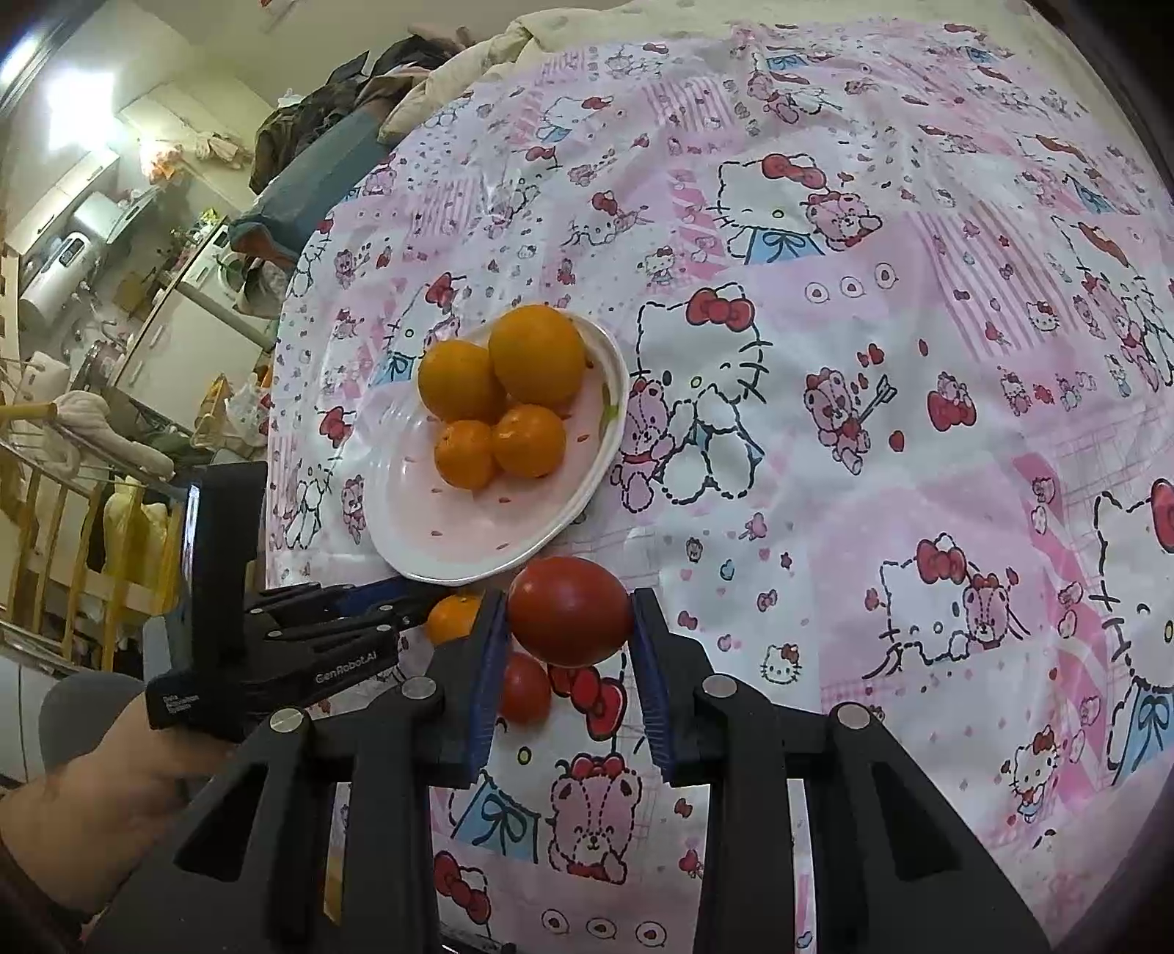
| far object the red tomato near x=568, y=608 vs the loose orange near x=453, y=616 | loose orange |
| the pink Hello Kitty cloth near x=843, y=366 distance from the red tomato near x=568, y=608 (cm) | 18.5 |
| the red tomato near x=568, y=608 width across (cm) | 2.9 |
| the pink Hello Kitty cloth near x=843, y=366 camera depth (cm) | 19.0 |
